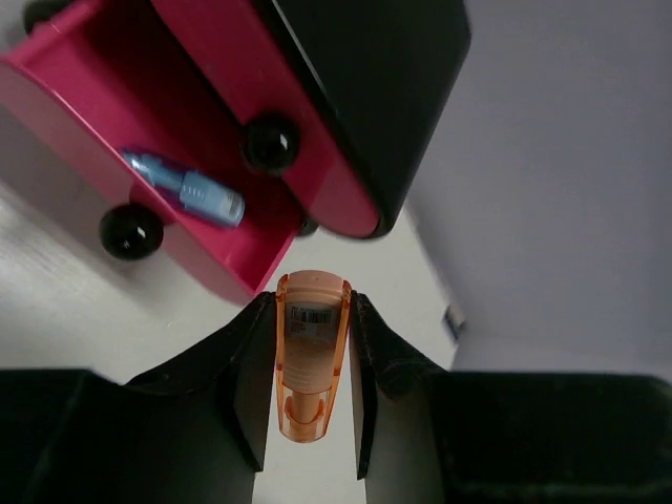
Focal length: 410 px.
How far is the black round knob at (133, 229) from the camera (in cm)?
19.8
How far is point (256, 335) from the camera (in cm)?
10.3
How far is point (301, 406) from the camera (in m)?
0.156
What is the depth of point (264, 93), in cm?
19.4
